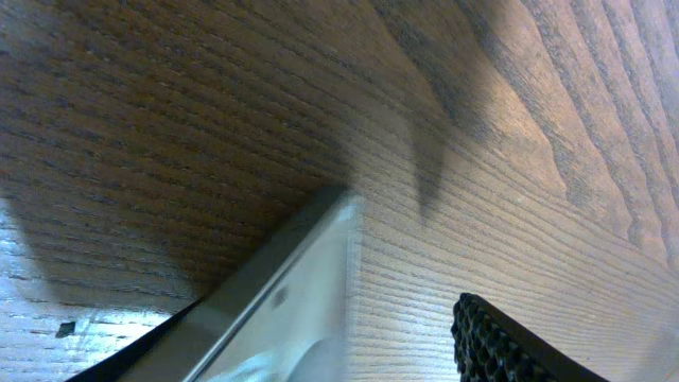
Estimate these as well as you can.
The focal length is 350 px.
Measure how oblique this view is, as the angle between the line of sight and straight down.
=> 37 deg.
